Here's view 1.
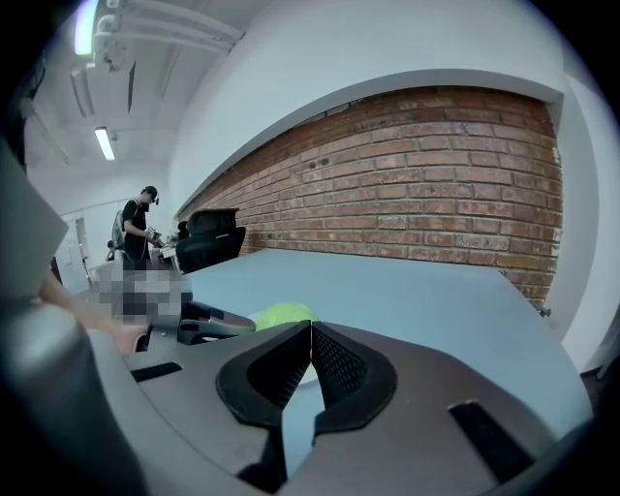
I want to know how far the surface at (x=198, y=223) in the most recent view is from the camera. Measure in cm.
65.9 centimetres

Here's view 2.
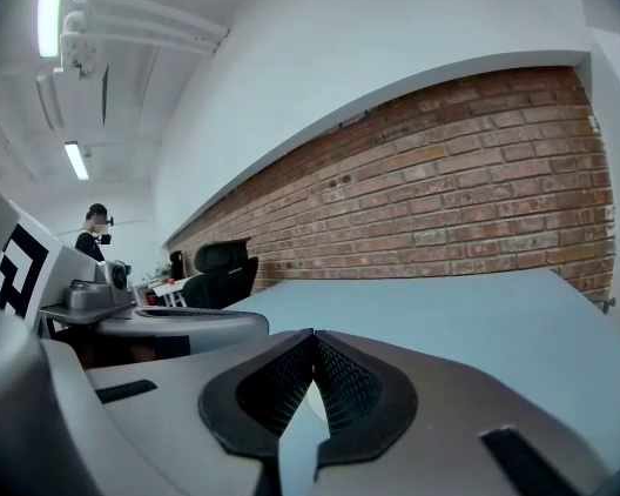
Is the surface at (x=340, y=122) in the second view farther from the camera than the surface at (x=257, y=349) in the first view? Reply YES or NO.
YES

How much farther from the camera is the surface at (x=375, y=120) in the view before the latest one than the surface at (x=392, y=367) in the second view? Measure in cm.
37.6 centimetres

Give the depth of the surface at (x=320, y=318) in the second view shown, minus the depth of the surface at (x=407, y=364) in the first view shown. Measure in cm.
45.2 centimetres

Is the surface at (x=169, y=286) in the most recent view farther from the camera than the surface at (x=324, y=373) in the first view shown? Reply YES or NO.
YES

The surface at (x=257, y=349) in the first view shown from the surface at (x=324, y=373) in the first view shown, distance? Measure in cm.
5.2 centimetres

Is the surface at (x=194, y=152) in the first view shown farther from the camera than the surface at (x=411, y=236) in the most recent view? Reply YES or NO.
YES

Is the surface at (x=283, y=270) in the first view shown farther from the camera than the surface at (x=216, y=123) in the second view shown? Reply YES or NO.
NO

